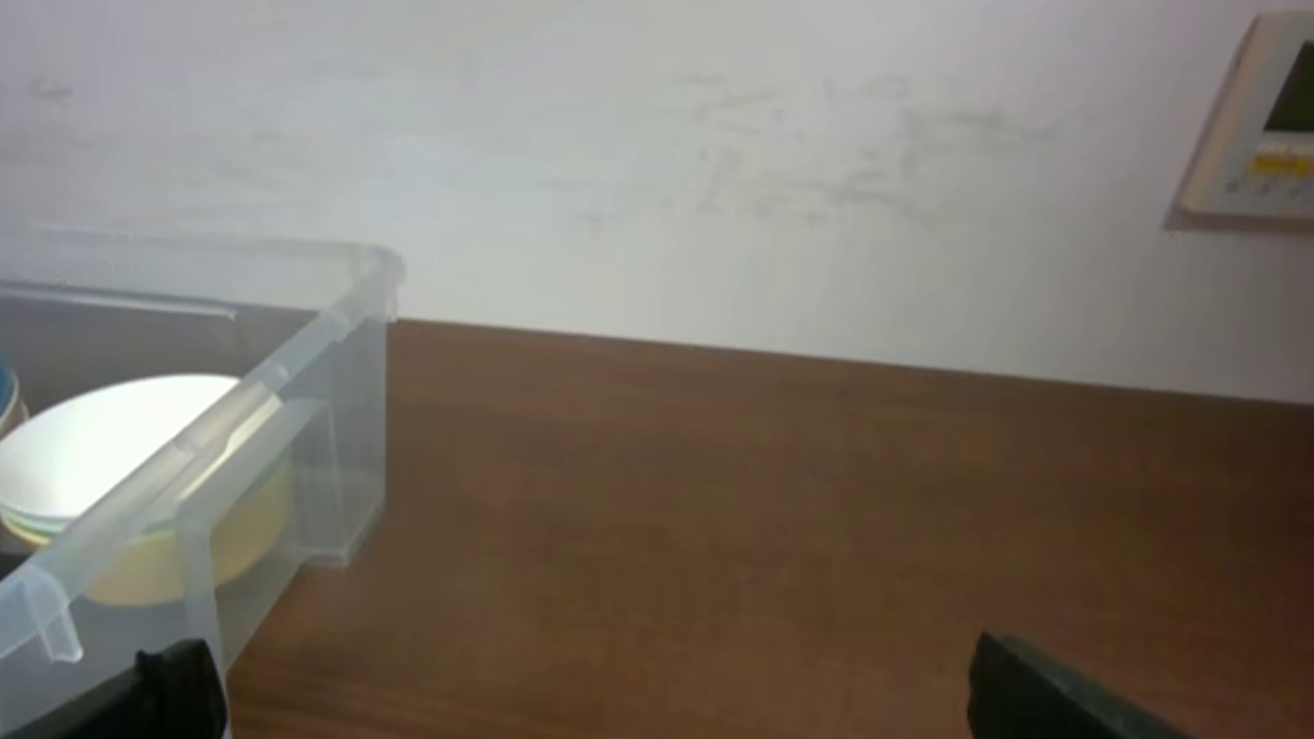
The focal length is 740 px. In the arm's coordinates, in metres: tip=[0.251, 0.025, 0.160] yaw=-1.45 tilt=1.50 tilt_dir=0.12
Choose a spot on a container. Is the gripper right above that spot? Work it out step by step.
Container: at (99, 309)
Where the gripper would land: below the image
Gap right in the image ≈ -0.261 m
Gap up in the image ≈ 0.308 m
Image right, in the arm's axes = (cos(yaw), sin(yaw)) = (cos(-1.45), sin(-1.45)) = (0.121, -0.993)
Image up, in the arm's axes = (-sin(yaw), cos(yaw)) = (0.993, 0.121)
Move = gap right · image right + gap up · image up = -0.261 · (0.121, -0.993) + 0.308 · (0.993, 0.121) = (0.274, 0.296) m
New position = tip + move = (0.251, 0.025) + (0.274, 0.296) = (0.525, 0.321) m
Length of the move = √(0.274² + 0.296²) = 0.403 m
Lined up (within 0.02 m)? 0.403 ≥ 0.02, so no
